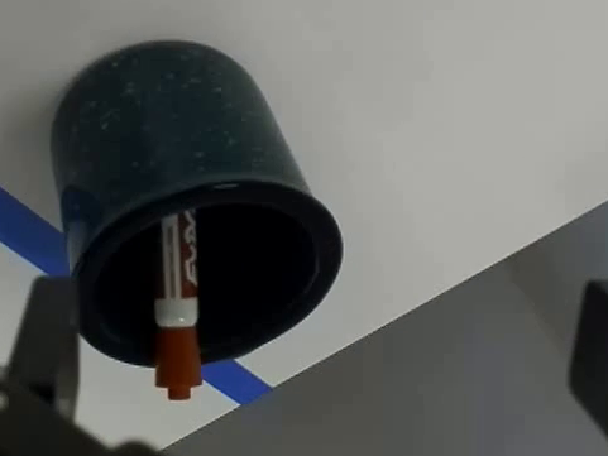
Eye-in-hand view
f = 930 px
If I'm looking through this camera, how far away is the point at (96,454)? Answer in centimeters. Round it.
10

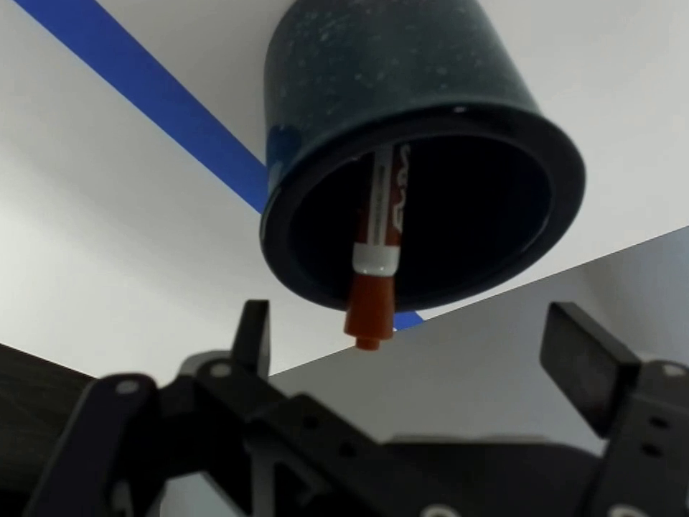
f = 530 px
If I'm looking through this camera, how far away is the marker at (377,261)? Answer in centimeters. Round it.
19

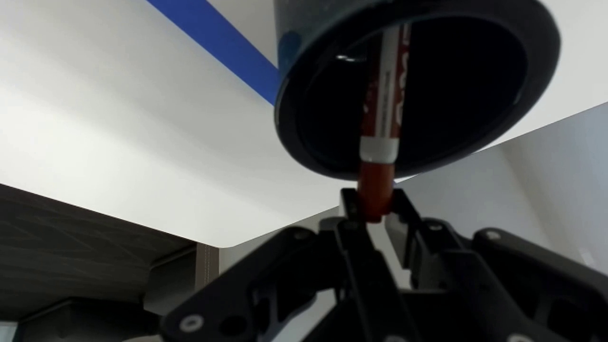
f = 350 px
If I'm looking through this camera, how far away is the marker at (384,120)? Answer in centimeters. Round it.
15

